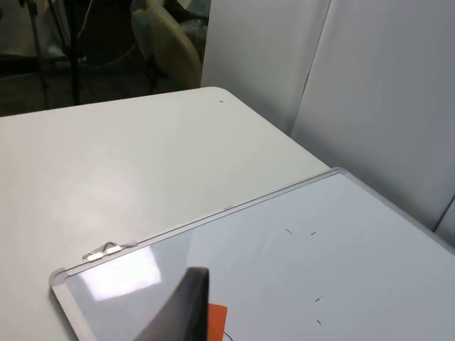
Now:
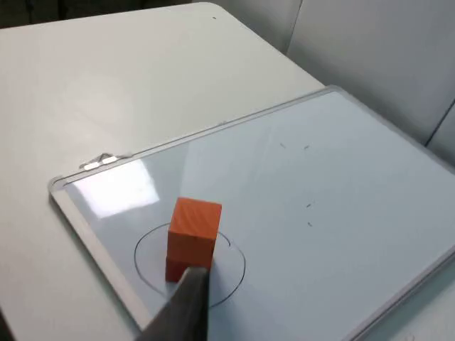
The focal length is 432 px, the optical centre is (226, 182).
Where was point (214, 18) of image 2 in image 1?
[221, 101]
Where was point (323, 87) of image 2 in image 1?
[328, 169]
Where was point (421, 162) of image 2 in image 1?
[430, 249]
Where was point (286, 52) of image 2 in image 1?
[290, 133]
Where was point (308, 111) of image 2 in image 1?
[314, 195]
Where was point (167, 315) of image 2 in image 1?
on the gripper
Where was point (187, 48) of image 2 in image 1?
[194, 131]
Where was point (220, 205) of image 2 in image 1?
[225, 307]
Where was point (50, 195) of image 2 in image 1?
[51, 289]
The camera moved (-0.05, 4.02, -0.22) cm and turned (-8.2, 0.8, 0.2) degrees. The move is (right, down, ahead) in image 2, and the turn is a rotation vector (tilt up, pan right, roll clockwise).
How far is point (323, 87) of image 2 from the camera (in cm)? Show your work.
In image 1: (328, 169)
Lens distortion: small
Corrected for the turn = (328, 169) rotated by (8.2, -0.8, -0.2) degrees = (323, 106)
Disparity in y = 106 - 87 = 19 px
Pixels from centre = 106 - 182 = -76 px
Depth = (focal length * move down - pixels from centre * move ahead) / disparity = (432 * 4.02 - (-76) * (-0.22)) / 19 = (1736.64 - 16.72) / 19 = 1719.92 / 19 = 90.5 cm
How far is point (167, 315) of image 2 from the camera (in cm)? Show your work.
In image 1: it moves with the camera, so can't triangulate
Depth by eye: about 8.8 cm
